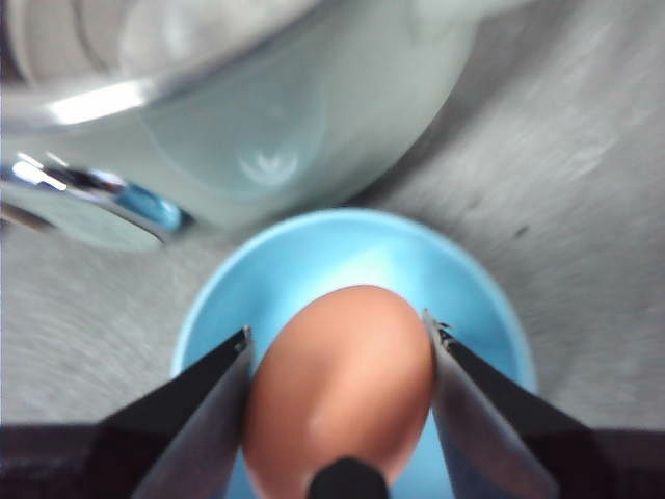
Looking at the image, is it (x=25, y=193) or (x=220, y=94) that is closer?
(x=220, y=94)

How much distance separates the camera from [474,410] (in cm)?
9.8

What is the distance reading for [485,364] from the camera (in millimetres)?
109

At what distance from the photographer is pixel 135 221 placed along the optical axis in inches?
5.82

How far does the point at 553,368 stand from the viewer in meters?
0.203

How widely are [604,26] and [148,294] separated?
263 mm

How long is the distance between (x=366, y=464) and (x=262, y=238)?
0.392 feet

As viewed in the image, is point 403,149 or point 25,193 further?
point 403,149

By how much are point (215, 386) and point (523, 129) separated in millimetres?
193

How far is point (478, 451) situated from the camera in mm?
97

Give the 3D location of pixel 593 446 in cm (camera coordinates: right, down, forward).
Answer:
(3.3, 2.6, 6.2)

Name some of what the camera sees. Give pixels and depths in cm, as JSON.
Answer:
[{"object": "egg", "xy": [342, 386], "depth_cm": 9.8}]

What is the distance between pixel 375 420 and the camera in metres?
0.096

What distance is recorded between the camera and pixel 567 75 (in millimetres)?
229

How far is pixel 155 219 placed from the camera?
5.94 inches

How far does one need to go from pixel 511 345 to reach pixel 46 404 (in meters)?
0.220

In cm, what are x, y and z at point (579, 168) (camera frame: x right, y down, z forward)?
(11.1, -3.7, 21.9)

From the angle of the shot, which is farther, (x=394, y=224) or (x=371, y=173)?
(x=371, y=173)
